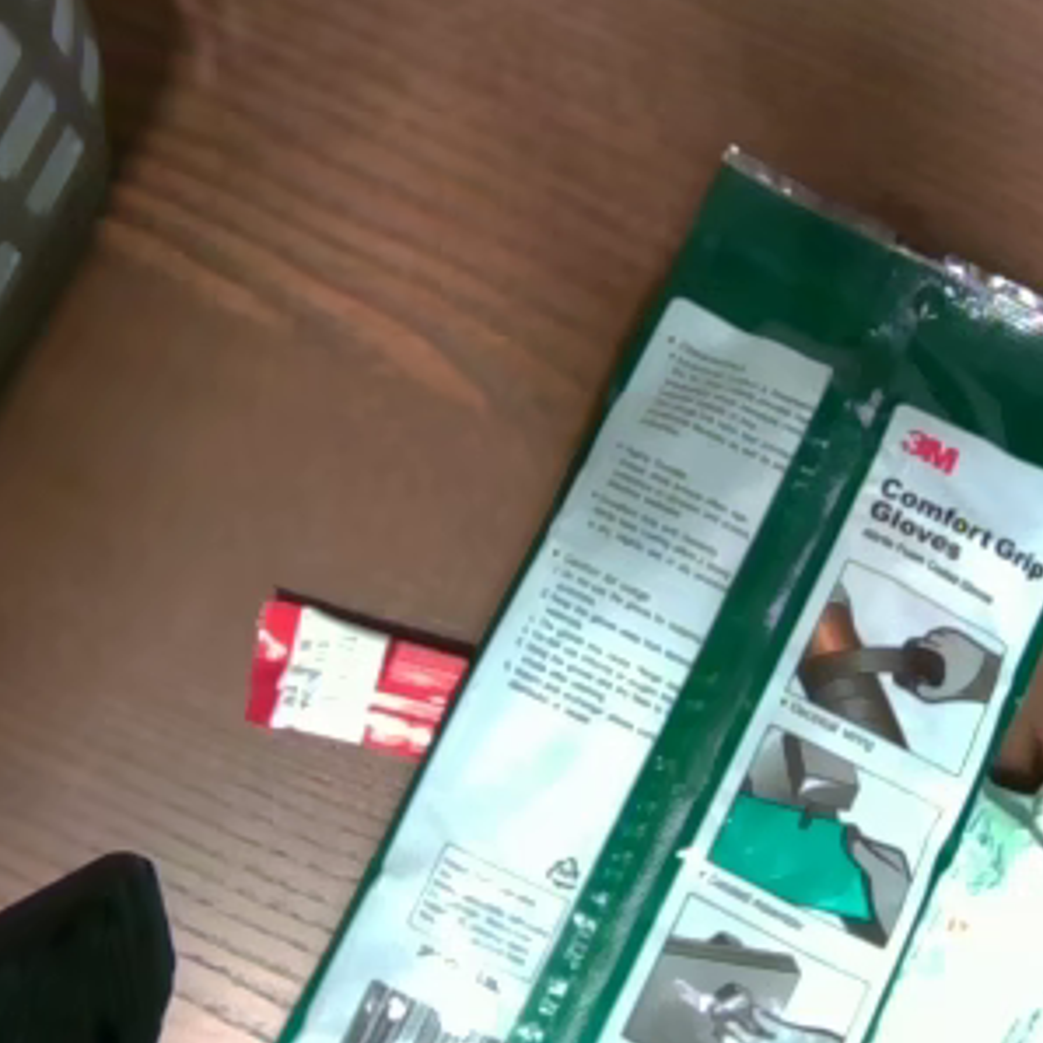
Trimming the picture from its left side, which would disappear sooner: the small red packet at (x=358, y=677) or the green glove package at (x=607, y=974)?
The small red packet.
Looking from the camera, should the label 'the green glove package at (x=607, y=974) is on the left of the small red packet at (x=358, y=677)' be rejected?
Yes.
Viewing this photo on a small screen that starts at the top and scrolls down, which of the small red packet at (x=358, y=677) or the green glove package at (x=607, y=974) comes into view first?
The small red packet.
